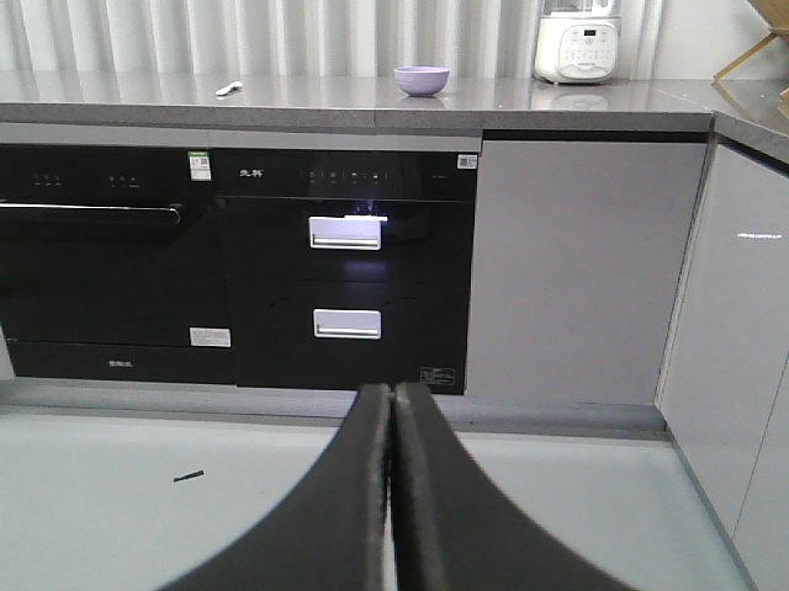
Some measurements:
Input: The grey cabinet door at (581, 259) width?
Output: 0.46 m
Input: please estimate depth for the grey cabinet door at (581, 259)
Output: 1.38 m
